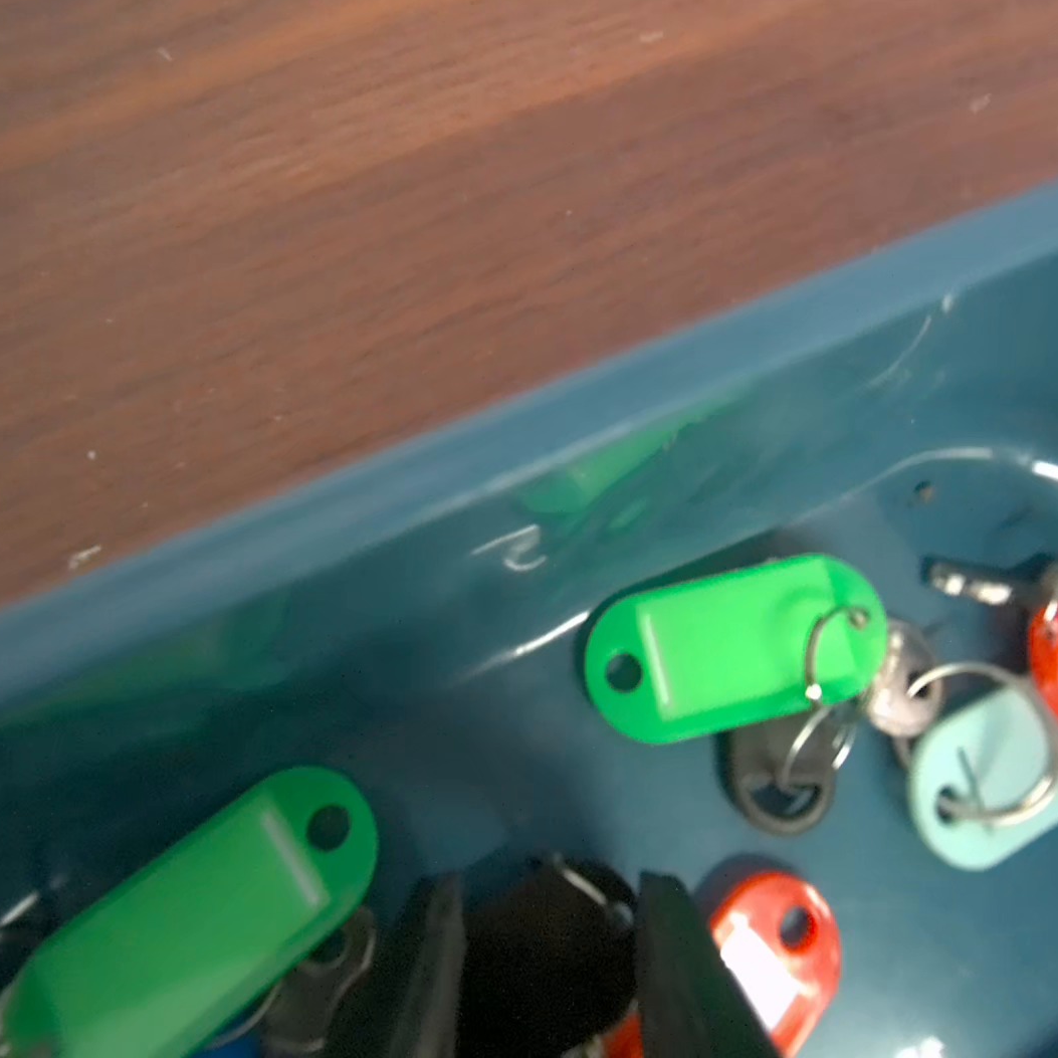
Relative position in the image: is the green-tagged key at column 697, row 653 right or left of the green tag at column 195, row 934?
right
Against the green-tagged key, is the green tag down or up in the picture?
down
